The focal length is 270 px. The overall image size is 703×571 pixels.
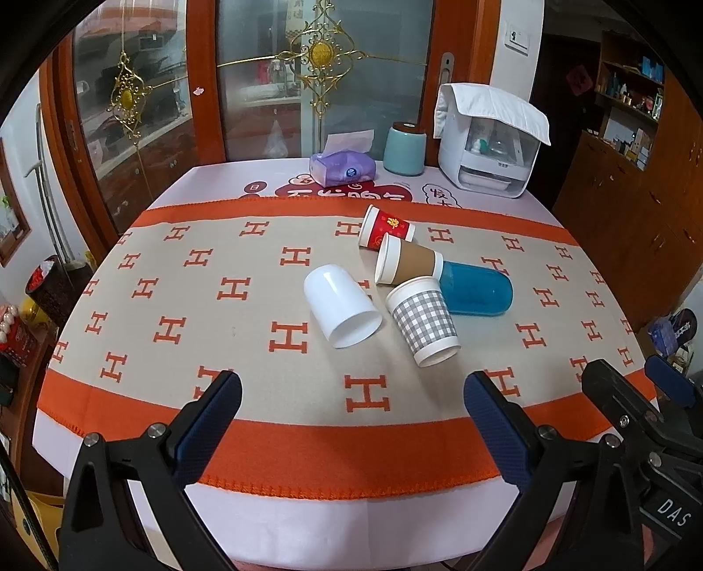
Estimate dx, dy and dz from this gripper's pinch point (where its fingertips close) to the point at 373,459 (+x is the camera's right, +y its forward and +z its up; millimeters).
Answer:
(23, 98, -122)

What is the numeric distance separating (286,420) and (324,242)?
28.8cm

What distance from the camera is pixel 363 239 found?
40.2cm

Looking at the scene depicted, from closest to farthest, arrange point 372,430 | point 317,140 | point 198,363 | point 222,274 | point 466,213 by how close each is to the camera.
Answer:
point 372,430 → point 198,363 → point 222,274 → point 466,213 → point 317,140

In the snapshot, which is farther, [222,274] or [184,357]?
[222,274]

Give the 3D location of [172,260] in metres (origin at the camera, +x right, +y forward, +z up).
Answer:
(-0.311, 0.397, 0.066)

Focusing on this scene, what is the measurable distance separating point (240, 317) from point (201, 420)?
273 millimetres

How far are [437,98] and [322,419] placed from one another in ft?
2.675

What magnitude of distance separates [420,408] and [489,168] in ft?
1.982

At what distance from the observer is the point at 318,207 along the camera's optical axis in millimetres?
516

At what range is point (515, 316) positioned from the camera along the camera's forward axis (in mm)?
358

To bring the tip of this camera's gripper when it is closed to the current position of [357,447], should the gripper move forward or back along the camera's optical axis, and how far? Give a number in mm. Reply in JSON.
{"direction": "forward", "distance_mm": 106}

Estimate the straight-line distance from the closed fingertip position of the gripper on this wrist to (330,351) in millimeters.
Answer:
182

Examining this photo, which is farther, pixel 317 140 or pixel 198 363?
pixel 317 140

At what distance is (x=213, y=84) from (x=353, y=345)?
0.789 meters

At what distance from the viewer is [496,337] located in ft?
1.087

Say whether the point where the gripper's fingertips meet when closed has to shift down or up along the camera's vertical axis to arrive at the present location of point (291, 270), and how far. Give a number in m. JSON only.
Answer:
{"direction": "up", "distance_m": 0.075}

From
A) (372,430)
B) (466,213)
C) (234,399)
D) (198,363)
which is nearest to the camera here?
(234,399)

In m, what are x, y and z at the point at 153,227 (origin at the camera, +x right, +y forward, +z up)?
(-0.432, 0.463, 0.154)

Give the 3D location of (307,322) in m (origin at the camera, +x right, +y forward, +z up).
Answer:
(-0.053, 0.333, -0.030)

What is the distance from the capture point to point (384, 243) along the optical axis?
35.1cm

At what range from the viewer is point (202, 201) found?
0.530 m

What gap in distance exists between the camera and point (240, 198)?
53.5 centimetres

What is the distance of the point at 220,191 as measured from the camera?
561 mm

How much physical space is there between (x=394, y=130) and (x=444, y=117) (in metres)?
0.168

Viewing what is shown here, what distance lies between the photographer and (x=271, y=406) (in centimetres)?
25.8

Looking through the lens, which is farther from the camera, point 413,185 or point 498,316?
point 413,185
